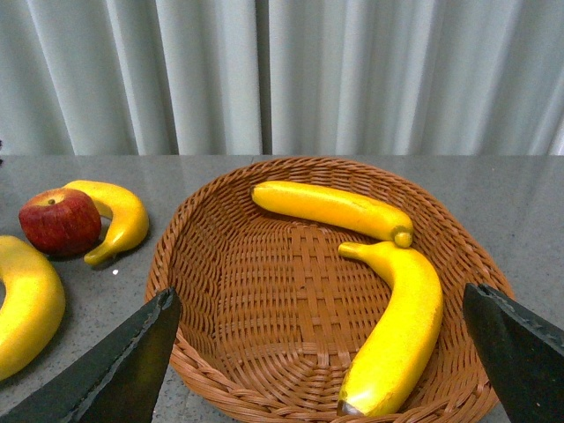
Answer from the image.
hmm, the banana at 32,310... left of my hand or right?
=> I'd say left.
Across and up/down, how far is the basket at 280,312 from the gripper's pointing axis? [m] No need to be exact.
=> Shift 0.01 meters left and 0.15 meters down.
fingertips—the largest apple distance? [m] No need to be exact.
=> My estimate: 0.33 meters.
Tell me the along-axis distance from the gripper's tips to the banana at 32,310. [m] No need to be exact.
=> 0.12 meters along the approach axis.
